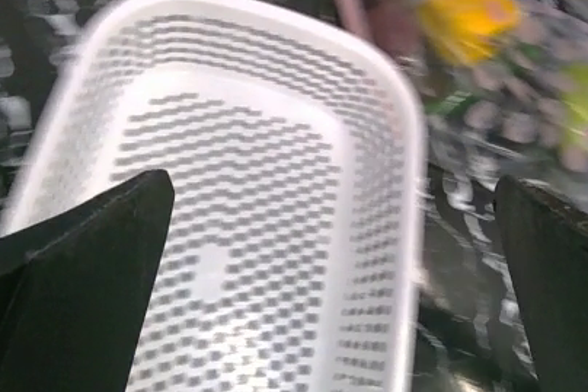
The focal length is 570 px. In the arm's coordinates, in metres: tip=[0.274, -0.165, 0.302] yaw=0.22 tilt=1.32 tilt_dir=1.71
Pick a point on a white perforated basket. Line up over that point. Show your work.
White perforated basket: at (284, 127)
Spot straight below the gripper: (197, 311)
Offset right in the image ≈ 0.053 m
Offset up in the image ≈ 0.148 m
Image right, in the arm's axes = (cos(yaw), sin(yaw)) = (cos(0.22), sin(0.22)) = (0.976, 0.218)
Image up, in the arm's axes = (-sin(yaw), cos(yaw)) = (-0.218, 0.976)
Move = offset right × image right + offset up × image up = 0.053 × (0.976, 0.218) + 0.148 × (-0.218, 0.976) = (0.019, 0.156) m
New position = tip + move = (0.274, -0.165) + (0.019, 0.156) = (0.293, -0.009) m
Length of the move = √(0.019² + 0.156²) = 0.157 m
Lined up to begin with (within 0.02 m)? 0.157 ≥ 0.02, so no
